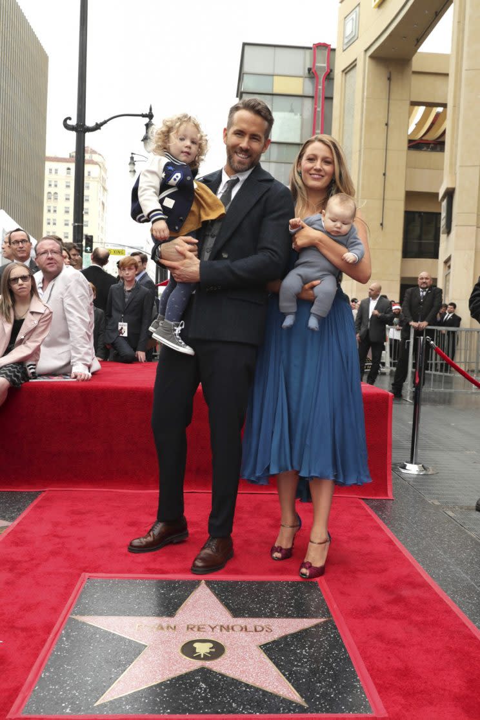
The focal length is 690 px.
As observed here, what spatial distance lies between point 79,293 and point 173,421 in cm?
233

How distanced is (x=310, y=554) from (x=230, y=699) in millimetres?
1202

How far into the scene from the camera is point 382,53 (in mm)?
28391

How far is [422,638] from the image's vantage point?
8.96 feet

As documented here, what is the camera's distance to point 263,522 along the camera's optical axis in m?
4.27

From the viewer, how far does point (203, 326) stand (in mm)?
3361

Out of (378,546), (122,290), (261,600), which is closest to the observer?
(261,600)

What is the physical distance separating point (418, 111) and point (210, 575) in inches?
1386

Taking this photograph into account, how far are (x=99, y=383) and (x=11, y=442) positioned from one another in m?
0.75

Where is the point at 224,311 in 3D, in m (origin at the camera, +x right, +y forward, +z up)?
(-0.07, 3.34, 0.23)

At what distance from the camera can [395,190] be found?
2892cm

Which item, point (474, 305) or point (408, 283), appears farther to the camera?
point (408, 283)

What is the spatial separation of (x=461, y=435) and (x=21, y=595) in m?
6.28

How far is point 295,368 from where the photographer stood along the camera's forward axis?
11.2ft

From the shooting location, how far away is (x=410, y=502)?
493 centimetres

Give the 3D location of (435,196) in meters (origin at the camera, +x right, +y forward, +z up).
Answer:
(9.75, 34.53, 8.15)

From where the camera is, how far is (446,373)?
1459 centimetres

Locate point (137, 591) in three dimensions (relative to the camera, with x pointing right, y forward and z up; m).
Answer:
(-0.45, 3.08, -1.03)

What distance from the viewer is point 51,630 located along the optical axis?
2.70m

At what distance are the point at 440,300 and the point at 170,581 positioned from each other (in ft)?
32.3

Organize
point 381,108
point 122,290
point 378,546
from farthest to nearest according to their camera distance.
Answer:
point 381,108
point 122,290
point 378,546

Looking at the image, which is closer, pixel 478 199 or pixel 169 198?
pixel 169 198

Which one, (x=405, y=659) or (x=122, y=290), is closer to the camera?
(x=405, y=659)
